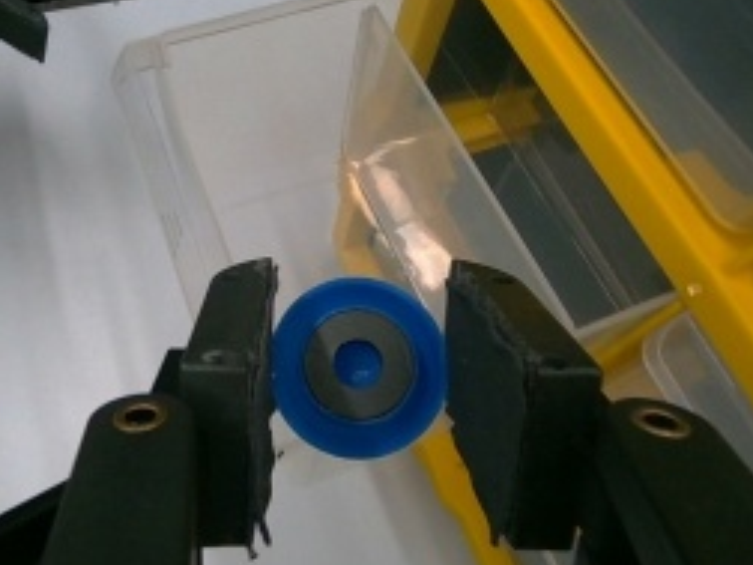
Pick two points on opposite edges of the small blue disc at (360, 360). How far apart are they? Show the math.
True span ≈ 2.4 cm
Endpoints: (360, 279), (360, 458)
Span in the image = 458 - 279 = 179 px
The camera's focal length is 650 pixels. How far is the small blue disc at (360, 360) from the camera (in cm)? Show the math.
Distance from the camera = focal length * true span / span in the image = 650 * 2.4 / 179 = 8.7 cm
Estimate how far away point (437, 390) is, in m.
0.088
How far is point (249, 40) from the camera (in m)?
0.188
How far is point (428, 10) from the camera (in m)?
0.208
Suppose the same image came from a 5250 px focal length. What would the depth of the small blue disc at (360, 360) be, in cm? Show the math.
Distance from the camera = focal length * true span / span in the image = 5250 * 2.4 / 179 = 70.4 cm
